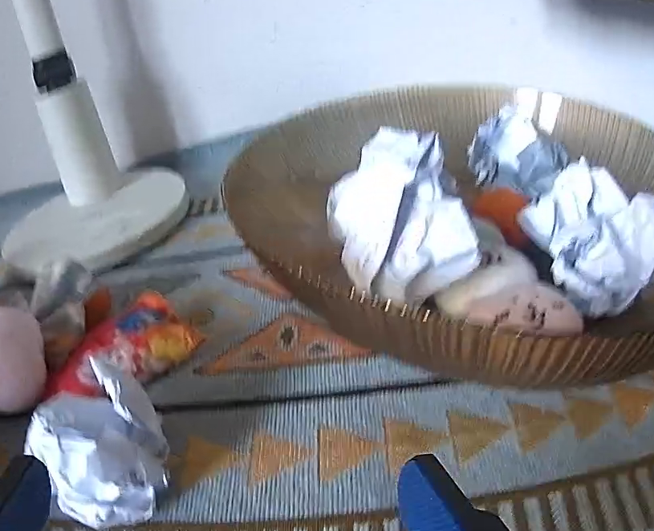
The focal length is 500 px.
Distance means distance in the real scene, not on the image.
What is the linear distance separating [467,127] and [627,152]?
0.11 metres

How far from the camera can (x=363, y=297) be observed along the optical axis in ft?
0.46

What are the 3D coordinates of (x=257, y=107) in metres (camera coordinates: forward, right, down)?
(0.428, -0.057, -0.142)

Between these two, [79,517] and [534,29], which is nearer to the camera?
[79,517]

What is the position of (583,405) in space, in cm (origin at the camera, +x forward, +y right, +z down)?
(18.6, 11.3, 5.4)

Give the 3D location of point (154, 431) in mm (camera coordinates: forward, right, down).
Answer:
(160, -60, 59)

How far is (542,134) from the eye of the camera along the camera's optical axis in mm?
285

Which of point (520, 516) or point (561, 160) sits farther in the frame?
point (561, 160)

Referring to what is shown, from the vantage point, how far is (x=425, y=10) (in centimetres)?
39.0

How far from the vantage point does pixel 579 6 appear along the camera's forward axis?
1.263ft

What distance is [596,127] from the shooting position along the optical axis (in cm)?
28.4

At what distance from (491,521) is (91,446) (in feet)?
0.40

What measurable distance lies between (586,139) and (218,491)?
0.972 ft

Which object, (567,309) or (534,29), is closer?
(567,309)

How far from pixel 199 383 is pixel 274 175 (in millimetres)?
120

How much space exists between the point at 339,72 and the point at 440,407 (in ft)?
1.05

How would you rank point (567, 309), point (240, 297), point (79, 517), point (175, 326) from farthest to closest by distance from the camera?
1. point (240, 297)
2. point (175, 326)
3. point (567, 309)
4. point (79, 517)

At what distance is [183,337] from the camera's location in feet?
0.70

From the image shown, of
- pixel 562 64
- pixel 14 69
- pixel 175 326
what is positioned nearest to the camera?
pixel 175 326

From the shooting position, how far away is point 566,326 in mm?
177

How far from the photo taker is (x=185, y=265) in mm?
303

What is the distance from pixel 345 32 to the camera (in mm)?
398

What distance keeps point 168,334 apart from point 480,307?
0.14m
